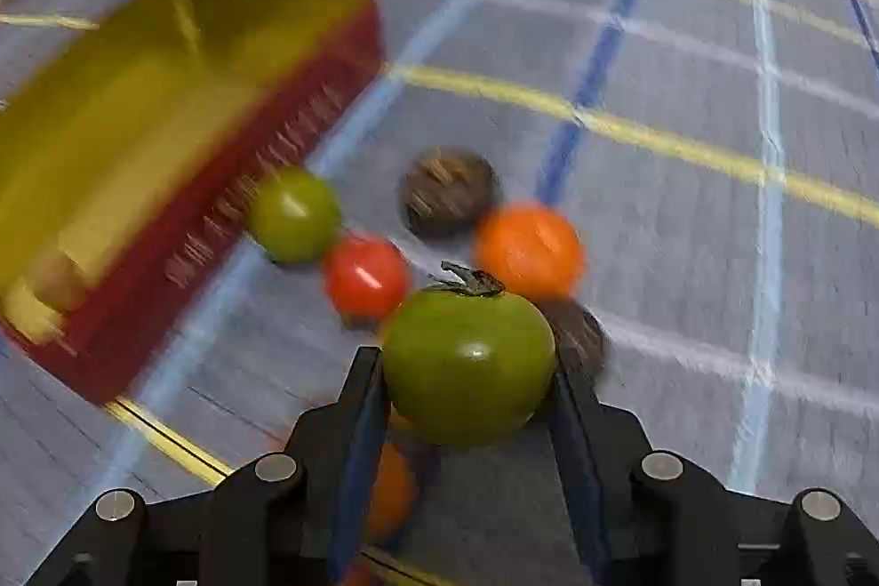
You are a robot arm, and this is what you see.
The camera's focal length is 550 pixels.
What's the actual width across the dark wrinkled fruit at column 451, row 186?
Roughly 38 millimeters.
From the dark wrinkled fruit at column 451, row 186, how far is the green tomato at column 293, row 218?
Roughly 61 millimeters.
